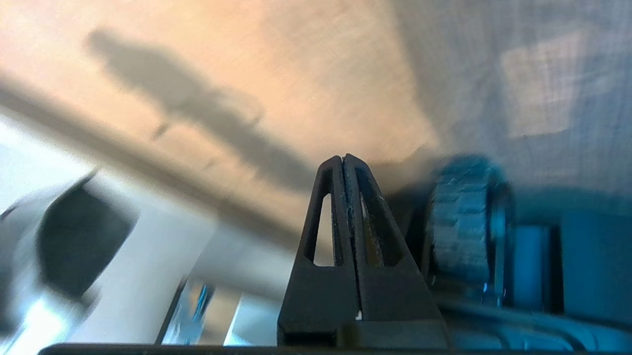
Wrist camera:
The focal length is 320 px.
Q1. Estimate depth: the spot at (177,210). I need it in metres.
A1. Approximately 0.723 m

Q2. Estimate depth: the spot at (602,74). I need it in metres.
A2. Approximately 0.224 m

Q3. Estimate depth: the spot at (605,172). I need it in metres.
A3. Approximately 0.320 m

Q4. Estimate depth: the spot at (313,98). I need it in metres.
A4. Approximately 0.345 m

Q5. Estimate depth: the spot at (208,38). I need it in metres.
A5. Approximately 0.299 m

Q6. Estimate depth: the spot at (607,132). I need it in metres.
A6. Approximately 0.273 m

